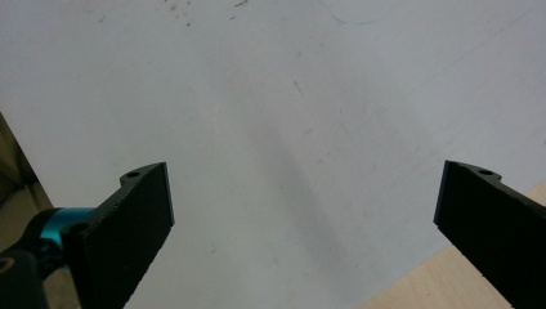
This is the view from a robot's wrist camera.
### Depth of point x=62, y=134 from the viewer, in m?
Approx. 0.250 m.

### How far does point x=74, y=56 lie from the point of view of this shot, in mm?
Approx. 257 mm.

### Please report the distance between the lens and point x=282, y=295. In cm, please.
Approx. 23.1 cm.

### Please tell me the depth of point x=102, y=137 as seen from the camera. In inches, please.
Approx. 9.8 in.

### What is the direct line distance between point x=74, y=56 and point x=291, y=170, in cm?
Approx. 22.7 cm.

